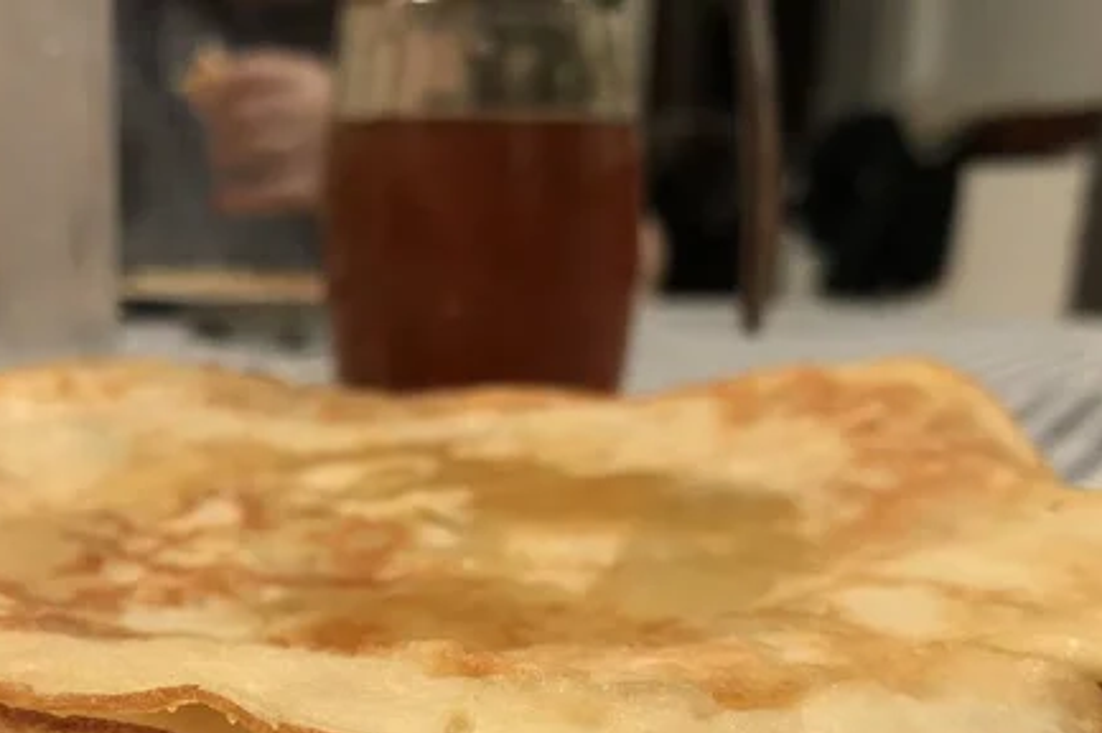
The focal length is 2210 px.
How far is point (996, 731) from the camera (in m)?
0.353
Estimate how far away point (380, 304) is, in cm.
55.0
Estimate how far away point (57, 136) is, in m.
0.569
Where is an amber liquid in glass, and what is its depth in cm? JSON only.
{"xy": [482, 250], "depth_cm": 53.8}
